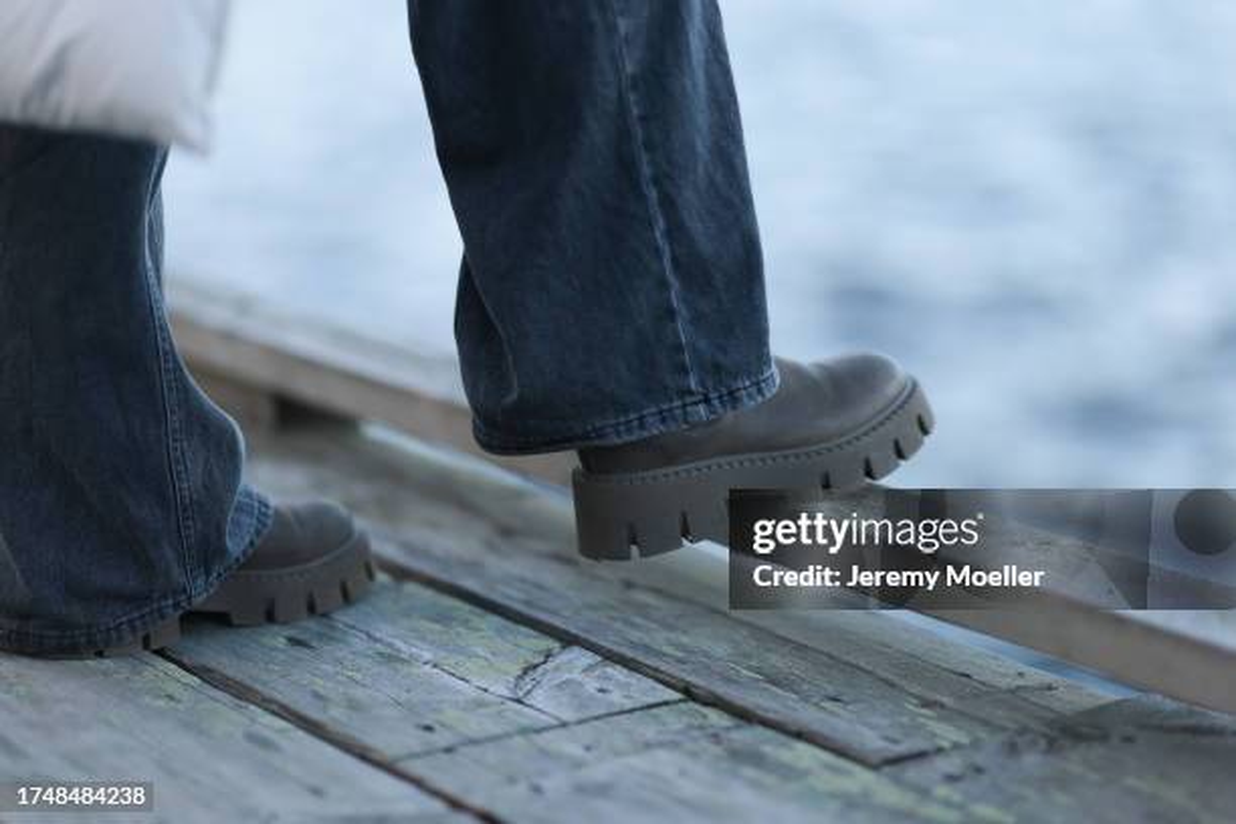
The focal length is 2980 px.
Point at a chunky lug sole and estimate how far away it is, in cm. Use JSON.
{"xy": [709, 485], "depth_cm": 217.3}
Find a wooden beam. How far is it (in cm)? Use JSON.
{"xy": [326, 374], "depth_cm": 275.8}
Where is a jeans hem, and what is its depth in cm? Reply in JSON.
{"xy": [635, 421], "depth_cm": 211.6}
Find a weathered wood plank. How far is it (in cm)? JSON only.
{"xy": [641, 621], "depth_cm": 226.5}
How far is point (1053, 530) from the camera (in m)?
2.178
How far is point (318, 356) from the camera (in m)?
2.762
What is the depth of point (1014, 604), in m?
2.126
